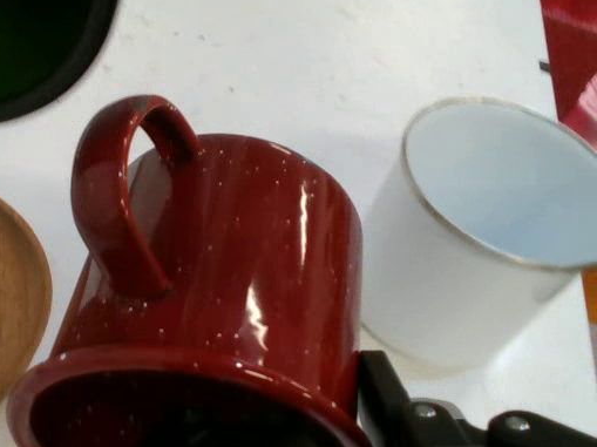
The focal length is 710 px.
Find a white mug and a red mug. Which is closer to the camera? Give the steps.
White mug: at (481, 223), depth ~ 37.3 cm
Red mug: at (215, 303), depth ~ 14.1 cm
Depths: 14.1 < 37.3
Answer: red mug
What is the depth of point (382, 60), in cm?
52.6
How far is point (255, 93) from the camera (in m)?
0.476
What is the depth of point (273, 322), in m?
0.143
